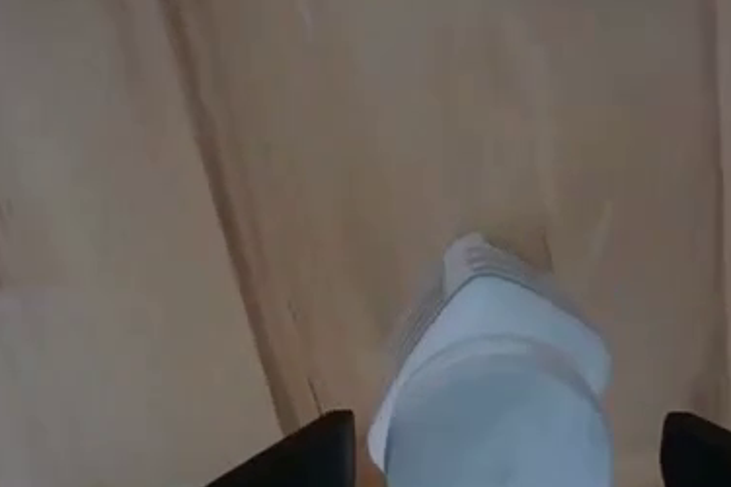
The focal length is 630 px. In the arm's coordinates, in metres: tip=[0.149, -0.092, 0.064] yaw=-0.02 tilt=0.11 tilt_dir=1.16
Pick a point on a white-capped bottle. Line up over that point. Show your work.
White-capped bottle: at (492, 433)
Where the gripper would land: (520, 447)
Error right in the picture ~ -0.006 m
Error up in the picture ~ 0.005 m
Picture right, in the arm's axes = (cos(yaw), sin(yaw)) = (cos(-0.02), sin(-0.02)) = (1.000, -0.020)
Picture up, in the arm's axes = (-sin(yaw), cos(yaw)) = (0.020, 1.000)
Move = error right * picture right + error up * picture up = -0.006 * (1.000, -0.020) + 0.005 * (0.020, 1.000) = (-0.006, 0.005) m
Goal = tip + move = (0.149, -0.092) + (-0.006, 0.005) = (0.143, -0.087) m
Distance to move = sqrt((-0.006)**2 + 0.005**2) = 0.008 m
Lined up to begin with (within 0.02 m)? 0.008 < 0.02, so yes
